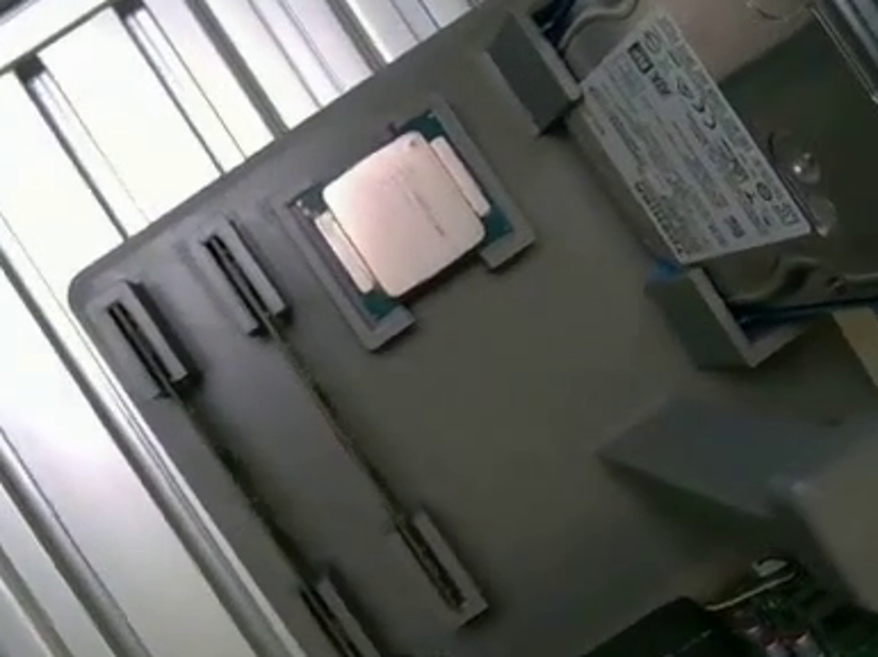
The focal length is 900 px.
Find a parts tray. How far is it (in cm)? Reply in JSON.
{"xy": [530, 430], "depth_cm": 29.7}
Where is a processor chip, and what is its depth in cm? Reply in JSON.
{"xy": [404, 224], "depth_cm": 28.4}
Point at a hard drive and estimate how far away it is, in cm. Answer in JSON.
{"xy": [781, 131], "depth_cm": 19.0}
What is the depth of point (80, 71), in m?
0.303
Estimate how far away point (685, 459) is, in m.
0.237
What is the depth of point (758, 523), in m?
0.188
